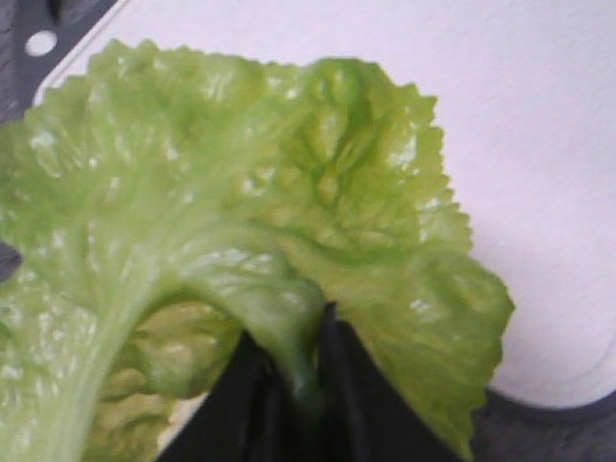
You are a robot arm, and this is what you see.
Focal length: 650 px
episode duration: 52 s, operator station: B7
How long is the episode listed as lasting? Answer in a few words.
52 seconds
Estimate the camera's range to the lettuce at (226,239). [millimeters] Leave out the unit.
116
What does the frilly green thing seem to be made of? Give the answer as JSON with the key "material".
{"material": "plant leaf"}
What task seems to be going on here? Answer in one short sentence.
A gripper seems to be picking up or handling some lettuce.
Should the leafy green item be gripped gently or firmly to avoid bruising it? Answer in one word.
Gently
